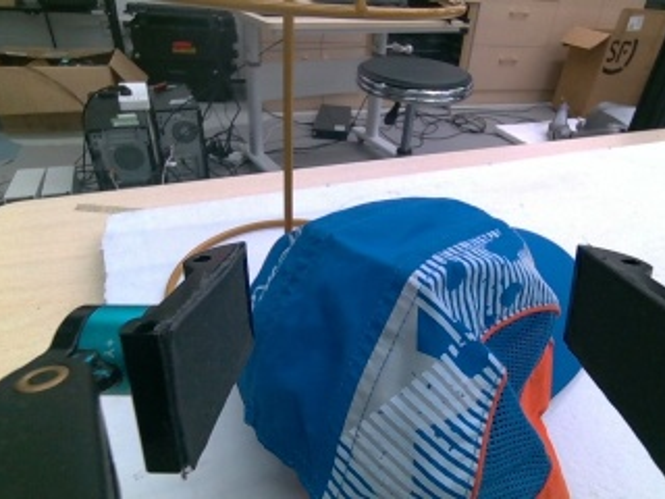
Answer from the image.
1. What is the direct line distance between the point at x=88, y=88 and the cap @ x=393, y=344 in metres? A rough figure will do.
2.4
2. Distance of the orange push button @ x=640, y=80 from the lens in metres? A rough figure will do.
Can't see any orange push button
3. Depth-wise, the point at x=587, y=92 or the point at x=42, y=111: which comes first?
point at x=42, y=111
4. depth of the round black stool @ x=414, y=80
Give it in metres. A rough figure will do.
1.1
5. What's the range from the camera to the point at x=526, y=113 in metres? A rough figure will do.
2.8
